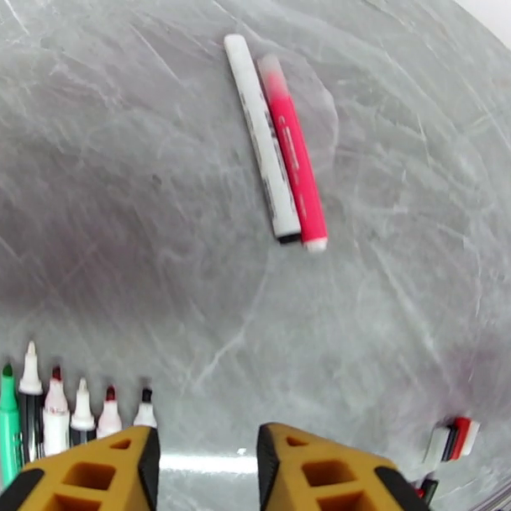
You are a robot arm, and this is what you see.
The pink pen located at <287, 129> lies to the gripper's right.
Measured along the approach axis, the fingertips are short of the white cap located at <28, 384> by 6 cm.
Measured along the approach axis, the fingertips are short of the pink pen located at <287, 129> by 16 cm.
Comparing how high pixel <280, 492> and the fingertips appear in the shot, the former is lower.
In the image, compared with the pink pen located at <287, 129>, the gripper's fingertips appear lower.
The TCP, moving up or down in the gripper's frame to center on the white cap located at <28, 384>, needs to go 4 cm down.
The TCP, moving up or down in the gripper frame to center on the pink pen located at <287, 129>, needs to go 7 cm up.
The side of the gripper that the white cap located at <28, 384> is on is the left.
